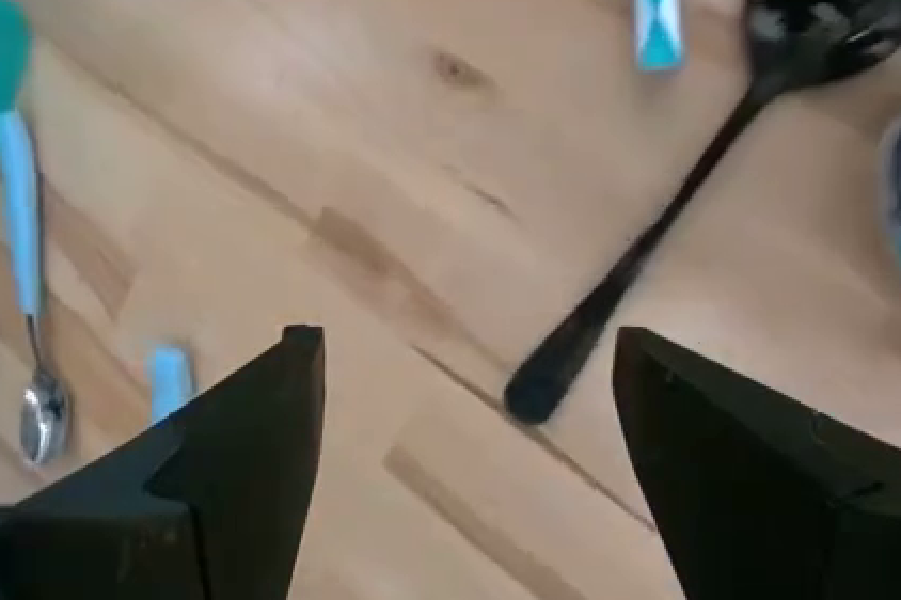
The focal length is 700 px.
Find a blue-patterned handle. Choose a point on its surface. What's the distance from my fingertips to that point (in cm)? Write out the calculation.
Where the fingertips would meet: pixel (488, 364), depth: about 10.9 cm
Blue-patterned handle: pixel (9, 129), depth: about 29.7 cm
Ahead = object depth - fingertip depth = 29.7 - 10.9 = 18.8 cm
Right of the fingertips: about -18.7 cm
Down from the fingertips: about -6.9 cm
Distance = sqrt(ahead^2 + right^2 + down^2) = sqrt(18.8^2 + (-18.7)^2 + (-6.9)^2) = 27.4 cm
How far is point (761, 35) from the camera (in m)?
0.171
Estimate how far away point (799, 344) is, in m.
0.178
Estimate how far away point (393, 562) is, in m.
0.242
